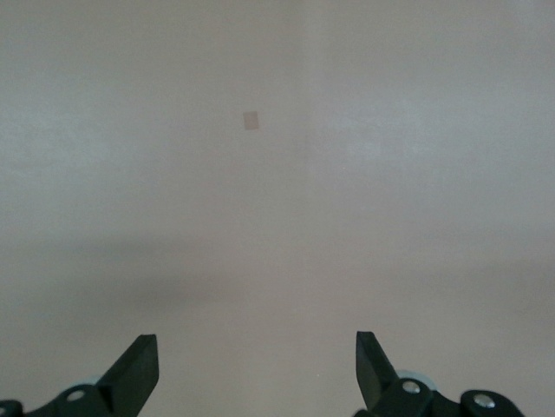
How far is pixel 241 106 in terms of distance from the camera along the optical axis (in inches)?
22.18

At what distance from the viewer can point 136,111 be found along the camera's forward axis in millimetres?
554

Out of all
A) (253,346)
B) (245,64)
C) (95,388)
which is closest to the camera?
(95,388)

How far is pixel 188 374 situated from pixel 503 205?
2.139ft

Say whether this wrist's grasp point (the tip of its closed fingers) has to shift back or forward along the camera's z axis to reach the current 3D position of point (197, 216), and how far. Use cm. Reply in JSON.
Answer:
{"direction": "forward", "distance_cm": 41.4}

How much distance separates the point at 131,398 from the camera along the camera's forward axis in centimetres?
12.4

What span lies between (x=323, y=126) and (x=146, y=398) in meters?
0.509

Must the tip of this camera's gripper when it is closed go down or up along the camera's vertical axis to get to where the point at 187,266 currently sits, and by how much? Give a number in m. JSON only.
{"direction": "down", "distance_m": 0.032}

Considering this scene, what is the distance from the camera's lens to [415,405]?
0.319 ft

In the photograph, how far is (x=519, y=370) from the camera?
646 millimetres

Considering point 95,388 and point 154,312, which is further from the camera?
point 154,312

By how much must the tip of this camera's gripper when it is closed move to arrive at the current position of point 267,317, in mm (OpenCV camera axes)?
(-12, 127, 440)

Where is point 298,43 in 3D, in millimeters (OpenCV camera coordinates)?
(31, -282, 559)

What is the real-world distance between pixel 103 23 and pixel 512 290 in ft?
2.809

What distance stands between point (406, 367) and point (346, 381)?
11.7 centimetres

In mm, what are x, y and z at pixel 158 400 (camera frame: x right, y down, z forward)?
(-222, 342, 608)

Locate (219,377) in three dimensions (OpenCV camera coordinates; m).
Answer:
(-0.110, 0.301, 0.611)

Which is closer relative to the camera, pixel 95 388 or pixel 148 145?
pixel 95 388

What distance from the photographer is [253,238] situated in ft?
1.928

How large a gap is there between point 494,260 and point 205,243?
0.532m

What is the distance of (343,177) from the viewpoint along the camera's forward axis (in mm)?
587

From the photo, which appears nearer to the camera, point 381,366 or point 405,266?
point 381,366

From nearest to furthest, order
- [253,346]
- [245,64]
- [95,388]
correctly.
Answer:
[95,388] → [245,64] → [253,346]

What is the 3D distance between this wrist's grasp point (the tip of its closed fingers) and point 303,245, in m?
0.433

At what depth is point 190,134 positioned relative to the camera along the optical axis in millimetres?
563

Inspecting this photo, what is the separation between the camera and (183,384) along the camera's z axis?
60.8cm

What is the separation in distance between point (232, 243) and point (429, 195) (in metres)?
0.360
